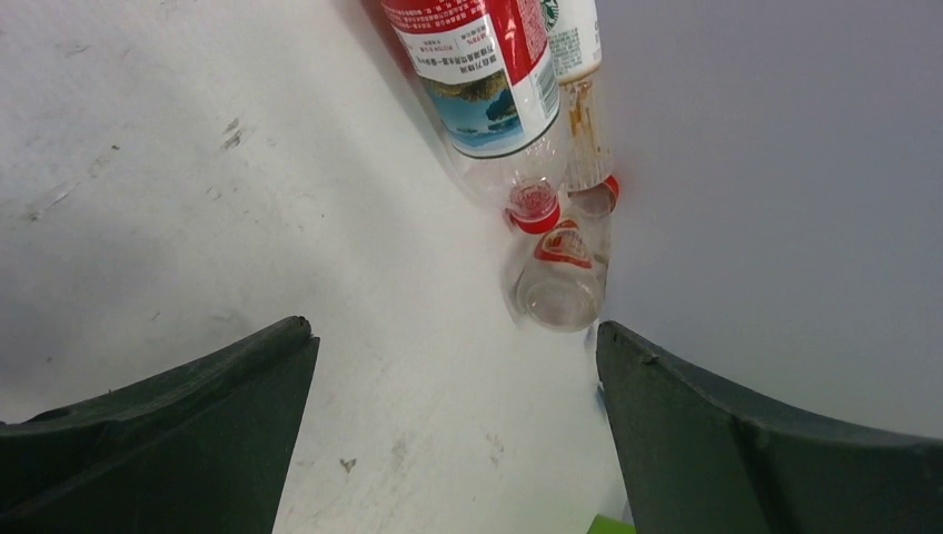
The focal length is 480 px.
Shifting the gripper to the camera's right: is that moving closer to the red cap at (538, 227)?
yes
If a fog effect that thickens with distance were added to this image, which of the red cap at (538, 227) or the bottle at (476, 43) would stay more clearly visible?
the bottle
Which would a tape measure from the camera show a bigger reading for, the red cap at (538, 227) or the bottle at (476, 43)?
the red cap
